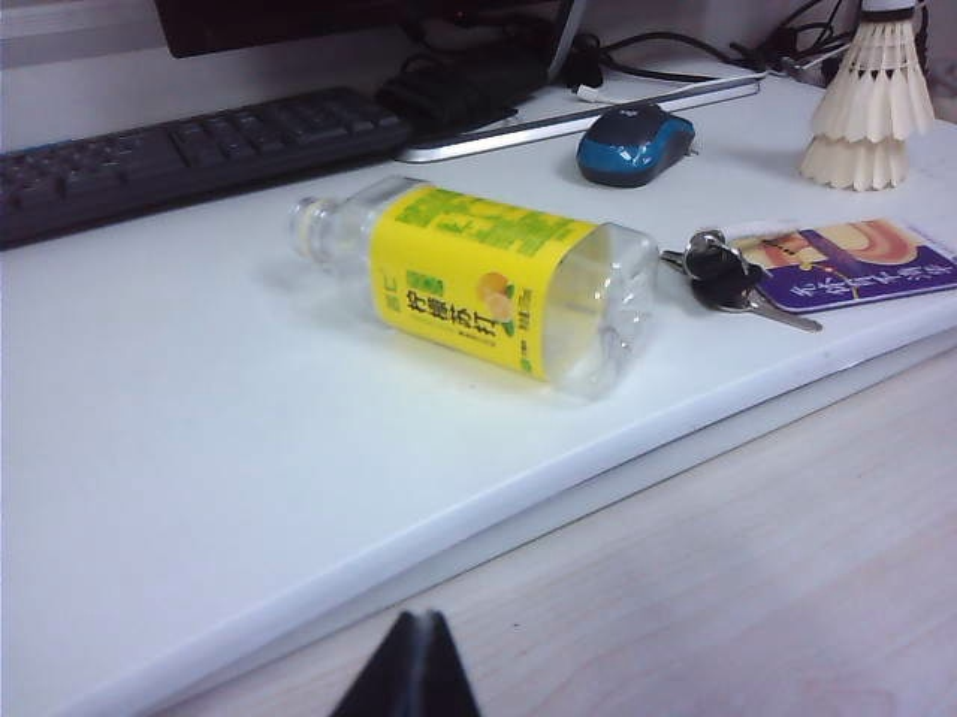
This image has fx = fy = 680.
Query: fingertips to the keyboard near 71,185 under 0.9 meters?
Result: yep
Query: I want to know how far the white feather shuttlecock near 862,165 is from the camera. Measure in m. Roughly is fine. Leave out the unit.
Result: 0.40
Query: Report fingertip-to-purple card near 842,265 range. Measure in m. Roughly is fine. Leave out the unit.
Result: 0.31
